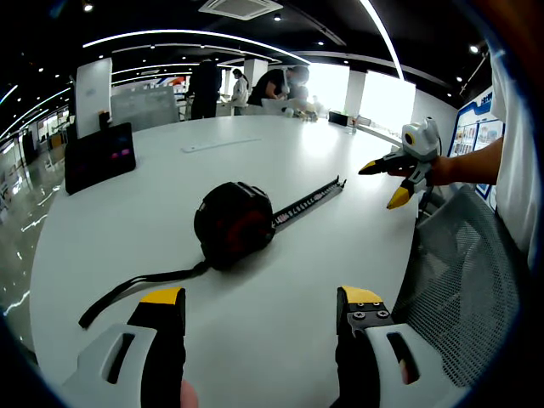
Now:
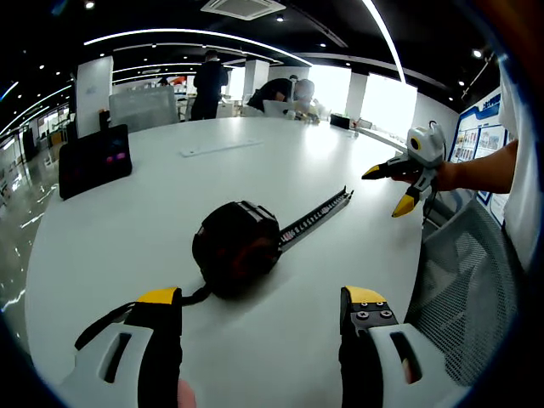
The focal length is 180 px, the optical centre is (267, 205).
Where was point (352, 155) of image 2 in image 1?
[349, 150]
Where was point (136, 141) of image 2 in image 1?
[139, 139]
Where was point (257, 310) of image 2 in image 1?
[253, 284]
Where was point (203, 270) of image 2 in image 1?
[203, 245]
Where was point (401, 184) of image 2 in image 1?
[397, 178]
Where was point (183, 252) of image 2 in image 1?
[185, 234]
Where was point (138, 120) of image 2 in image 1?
[139, 120]
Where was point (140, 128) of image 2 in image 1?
[141, 128]
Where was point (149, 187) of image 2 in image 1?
[152, 180]
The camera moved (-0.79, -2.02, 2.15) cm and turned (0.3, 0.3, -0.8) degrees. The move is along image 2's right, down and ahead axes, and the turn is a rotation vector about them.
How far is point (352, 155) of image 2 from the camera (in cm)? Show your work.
In image 1: (349, 150)
Lens distortion: too large to triangulate
Depth by eye ≈ 74.9 cm
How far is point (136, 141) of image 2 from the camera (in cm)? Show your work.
In image 1: (139, 139)
Lens distortion: too large to triangulate
Depth by eye ≈ 60.2 cm
